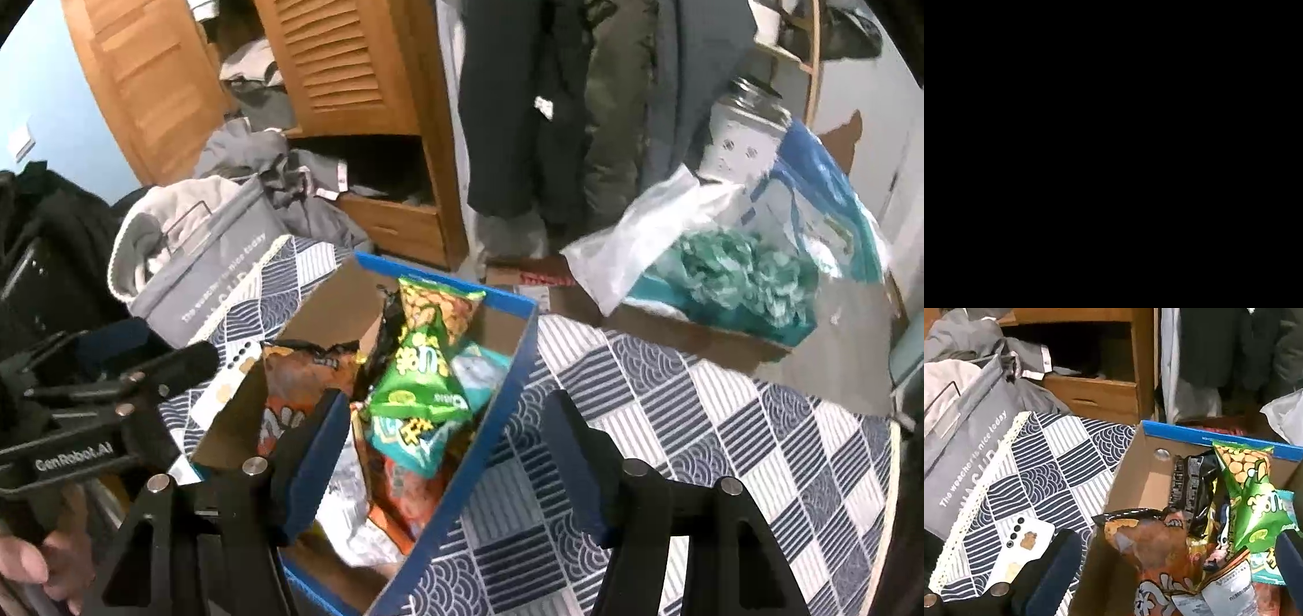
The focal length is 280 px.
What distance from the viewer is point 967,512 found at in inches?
17.30

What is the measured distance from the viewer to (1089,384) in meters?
0.86

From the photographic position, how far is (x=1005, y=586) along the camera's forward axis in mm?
81

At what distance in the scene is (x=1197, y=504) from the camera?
30.5 centimetres

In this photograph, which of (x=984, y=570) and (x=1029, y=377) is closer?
(x=984, y=570)

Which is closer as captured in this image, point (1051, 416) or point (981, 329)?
point (1051, 416)

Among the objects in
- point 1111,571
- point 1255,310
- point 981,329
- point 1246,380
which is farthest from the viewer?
point 981,329

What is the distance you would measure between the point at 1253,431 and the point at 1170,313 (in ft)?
1.41

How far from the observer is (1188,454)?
0.37 m

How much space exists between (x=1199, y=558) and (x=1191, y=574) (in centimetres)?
2.2

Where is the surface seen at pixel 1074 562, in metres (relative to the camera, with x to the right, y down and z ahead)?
(-0.017, 0.041, 0.110)

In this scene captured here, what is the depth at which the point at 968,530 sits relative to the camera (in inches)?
16.56

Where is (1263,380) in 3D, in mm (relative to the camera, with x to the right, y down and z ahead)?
(324, -183, 531)

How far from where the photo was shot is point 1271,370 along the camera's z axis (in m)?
0.51

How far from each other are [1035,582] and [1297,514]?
315mm

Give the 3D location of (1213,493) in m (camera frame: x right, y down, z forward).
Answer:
(0.114, 0.037, 0.305)

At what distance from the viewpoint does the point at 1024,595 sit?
3.06 inches

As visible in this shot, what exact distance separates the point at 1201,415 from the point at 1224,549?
0.65 metres

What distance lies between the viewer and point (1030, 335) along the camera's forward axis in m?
0.89

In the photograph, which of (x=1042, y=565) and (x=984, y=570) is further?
(x=984, y=570)

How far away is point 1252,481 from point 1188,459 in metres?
0.10

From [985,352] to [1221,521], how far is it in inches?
29.20

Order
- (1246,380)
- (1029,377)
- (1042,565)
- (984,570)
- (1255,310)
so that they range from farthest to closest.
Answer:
(1029,377) → (1246,380) → (1255,310) → (984,570) → (1042,565)
